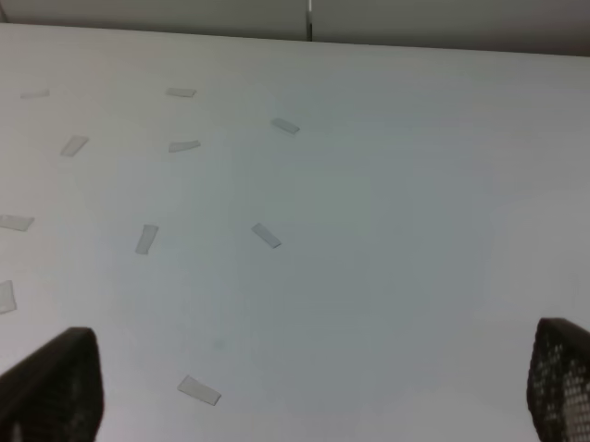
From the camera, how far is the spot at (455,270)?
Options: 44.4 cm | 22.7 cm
44.4 cm
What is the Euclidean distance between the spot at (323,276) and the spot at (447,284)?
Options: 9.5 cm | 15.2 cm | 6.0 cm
9.5 cm
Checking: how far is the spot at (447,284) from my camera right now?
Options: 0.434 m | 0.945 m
0.434 m
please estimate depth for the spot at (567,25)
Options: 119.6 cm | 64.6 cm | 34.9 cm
64.6 cm
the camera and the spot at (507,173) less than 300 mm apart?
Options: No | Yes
No
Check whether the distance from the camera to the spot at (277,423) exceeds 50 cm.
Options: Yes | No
No
